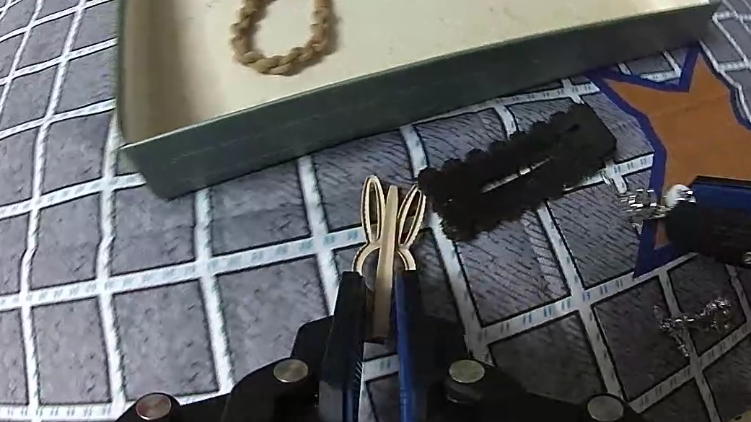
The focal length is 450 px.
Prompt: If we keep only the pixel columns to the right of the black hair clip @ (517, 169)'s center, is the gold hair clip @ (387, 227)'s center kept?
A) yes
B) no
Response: B) no

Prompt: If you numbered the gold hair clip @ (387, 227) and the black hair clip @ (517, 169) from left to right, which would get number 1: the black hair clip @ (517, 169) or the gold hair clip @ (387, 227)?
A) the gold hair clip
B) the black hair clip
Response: A) the gold hair clip

